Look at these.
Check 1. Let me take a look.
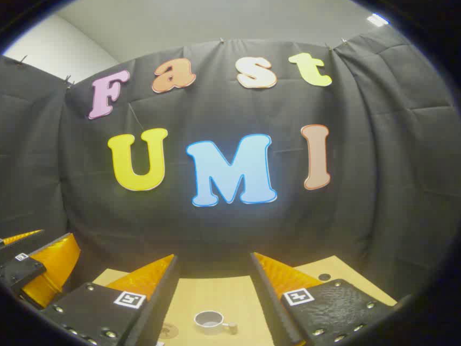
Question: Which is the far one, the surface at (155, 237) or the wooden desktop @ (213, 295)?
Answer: the surface at (155, 237)

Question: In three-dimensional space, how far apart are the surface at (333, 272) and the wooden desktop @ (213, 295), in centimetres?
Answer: 51.2 cm

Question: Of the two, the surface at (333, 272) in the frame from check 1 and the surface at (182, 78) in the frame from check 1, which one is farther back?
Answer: the surface at (182, 78) in the frame from check 1

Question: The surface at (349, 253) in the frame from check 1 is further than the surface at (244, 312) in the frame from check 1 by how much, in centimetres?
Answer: 32.0 cm

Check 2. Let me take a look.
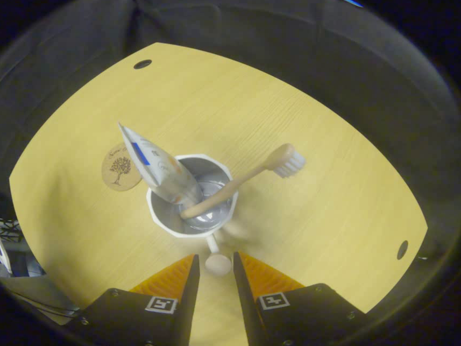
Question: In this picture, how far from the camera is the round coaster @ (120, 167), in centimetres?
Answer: 28.6 cm

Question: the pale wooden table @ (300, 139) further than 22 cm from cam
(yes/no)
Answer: yes

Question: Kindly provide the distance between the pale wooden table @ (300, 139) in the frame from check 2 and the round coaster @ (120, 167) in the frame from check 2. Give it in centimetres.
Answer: 33.1 cm

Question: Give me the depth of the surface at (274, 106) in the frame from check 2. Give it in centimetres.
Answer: 32.4 cm

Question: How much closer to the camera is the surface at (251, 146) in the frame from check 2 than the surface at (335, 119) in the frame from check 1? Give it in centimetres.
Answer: 42.8 cm

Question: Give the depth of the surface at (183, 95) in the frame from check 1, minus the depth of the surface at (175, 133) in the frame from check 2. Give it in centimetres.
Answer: 39.9 cm

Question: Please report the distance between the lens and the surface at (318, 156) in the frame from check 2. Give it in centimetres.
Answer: 27.9 cm

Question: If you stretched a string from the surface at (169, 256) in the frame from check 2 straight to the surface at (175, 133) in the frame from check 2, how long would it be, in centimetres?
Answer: 24.0 cm

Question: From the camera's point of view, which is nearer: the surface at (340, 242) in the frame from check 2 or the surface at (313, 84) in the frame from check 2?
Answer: the surface at (340, 242) in the frame from check 2

